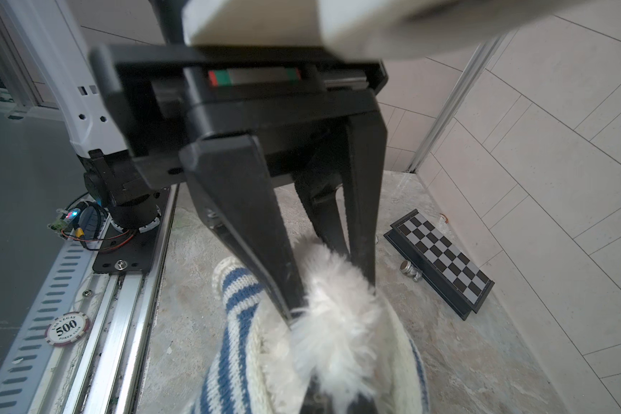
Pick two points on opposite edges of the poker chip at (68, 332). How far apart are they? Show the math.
Real size: about 3.7 cm
Edges: (60, 317), (74, 341)
Size in pixels = sqrt((74 - 60)^2 + (341 - 317)^2) = 28 px
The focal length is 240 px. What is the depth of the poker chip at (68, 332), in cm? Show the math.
Depth = focal length * real size / size in pixels = 240 * 3.7 / 28 = 31.7 cm
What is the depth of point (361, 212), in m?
0.10
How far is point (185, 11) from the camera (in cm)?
6.4
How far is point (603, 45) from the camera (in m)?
0.46
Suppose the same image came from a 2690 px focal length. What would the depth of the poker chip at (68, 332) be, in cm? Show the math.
Depth = focal length * real size / size in pixels = 2690 * 3.7 / 28 = 355.5 cm
